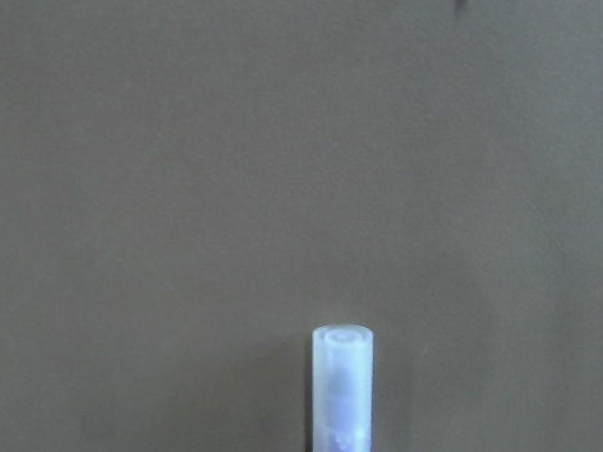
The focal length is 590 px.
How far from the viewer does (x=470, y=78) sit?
15.3 centimetres

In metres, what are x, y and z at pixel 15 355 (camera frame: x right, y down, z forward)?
(-0.077, 0.035, 0.155)

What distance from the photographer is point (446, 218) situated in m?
0.159

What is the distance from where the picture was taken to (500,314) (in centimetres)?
16.6

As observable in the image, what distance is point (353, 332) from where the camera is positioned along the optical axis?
6.16 inches

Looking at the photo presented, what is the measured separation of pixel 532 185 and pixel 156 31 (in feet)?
0.342

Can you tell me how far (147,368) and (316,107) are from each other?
0.273 ft

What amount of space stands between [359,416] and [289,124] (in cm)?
7.8

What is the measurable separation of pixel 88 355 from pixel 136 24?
0.287 ft

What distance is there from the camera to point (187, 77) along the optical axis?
14.6cm

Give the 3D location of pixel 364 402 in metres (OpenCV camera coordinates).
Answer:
(0.016, 0.046, 0.155)

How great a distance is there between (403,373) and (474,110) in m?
0.073

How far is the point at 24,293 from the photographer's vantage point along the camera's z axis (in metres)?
0.152

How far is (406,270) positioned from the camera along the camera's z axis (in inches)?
6.34

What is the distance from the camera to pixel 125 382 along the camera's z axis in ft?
0.522

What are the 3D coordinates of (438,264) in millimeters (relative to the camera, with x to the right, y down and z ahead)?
(37, 11, 162)

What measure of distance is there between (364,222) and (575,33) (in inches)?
2.77

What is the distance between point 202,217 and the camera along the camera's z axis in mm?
153
